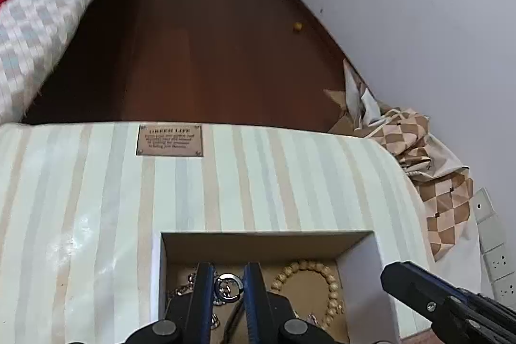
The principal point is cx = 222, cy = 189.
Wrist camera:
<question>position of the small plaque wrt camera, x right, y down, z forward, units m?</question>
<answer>(-0.063, -0.062, 0.325)</answer>
